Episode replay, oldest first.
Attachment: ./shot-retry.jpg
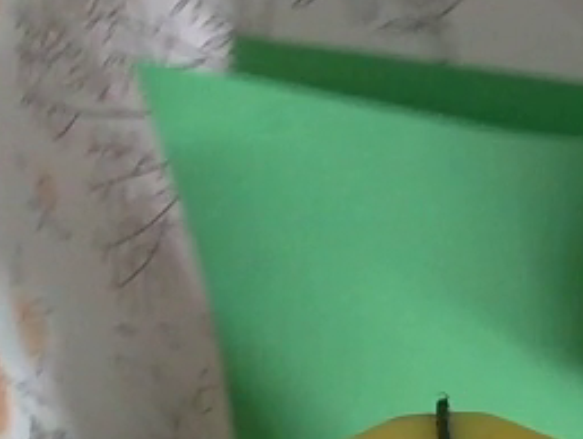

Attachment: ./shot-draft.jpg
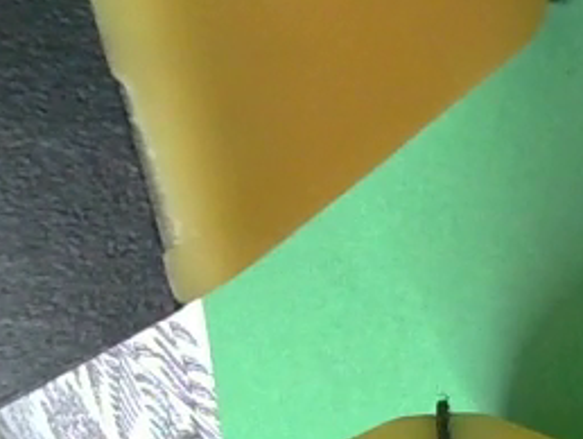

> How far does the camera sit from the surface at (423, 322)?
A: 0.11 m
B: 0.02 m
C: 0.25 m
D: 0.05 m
A
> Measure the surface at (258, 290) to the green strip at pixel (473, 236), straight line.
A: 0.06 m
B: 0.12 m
A
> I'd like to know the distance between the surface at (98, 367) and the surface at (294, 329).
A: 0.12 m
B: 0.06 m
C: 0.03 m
A
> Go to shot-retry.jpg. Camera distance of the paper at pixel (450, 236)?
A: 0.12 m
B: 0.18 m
A
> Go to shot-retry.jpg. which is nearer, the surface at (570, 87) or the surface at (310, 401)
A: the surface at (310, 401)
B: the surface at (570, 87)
B
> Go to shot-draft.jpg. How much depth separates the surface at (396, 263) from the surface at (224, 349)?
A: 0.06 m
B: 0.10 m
A
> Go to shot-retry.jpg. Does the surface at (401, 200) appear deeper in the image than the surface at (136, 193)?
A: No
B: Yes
A
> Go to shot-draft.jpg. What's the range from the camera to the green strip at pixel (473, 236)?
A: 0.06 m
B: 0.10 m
B
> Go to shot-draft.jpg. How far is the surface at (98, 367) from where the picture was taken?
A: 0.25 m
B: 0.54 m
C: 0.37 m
A
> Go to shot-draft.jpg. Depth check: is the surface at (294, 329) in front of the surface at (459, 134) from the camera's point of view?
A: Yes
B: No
B
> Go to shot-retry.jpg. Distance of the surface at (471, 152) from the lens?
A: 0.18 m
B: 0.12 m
B
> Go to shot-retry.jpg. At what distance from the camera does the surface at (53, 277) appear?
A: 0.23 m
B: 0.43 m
A
